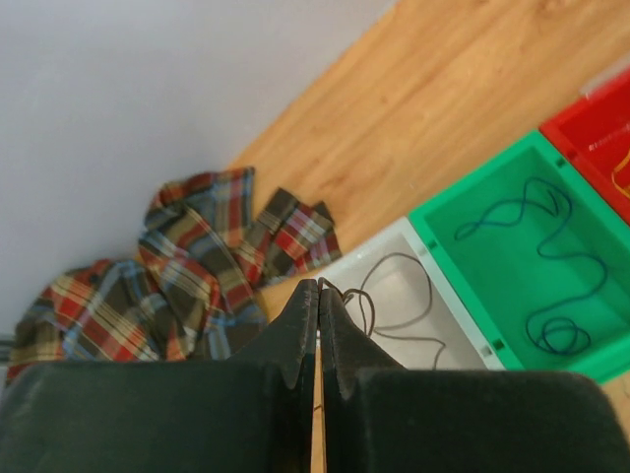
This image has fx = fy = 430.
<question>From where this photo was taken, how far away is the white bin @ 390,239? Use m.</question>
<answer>0.358 metres</answer>
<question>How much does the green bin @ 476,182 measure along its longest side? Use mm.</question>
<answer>181 millimetres</answer>
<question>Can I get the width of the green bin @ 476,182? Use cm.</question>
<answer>12.0 centimetres</answer>
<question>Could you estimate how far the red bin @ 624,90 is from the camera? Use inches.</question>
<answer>12.5 inches</answer>
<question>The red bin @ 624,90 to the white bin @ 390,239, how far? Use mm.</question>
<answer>209 millimetres</answer>
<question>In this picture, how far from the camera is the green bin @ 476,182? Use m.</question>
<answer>0.341 metres</answer>
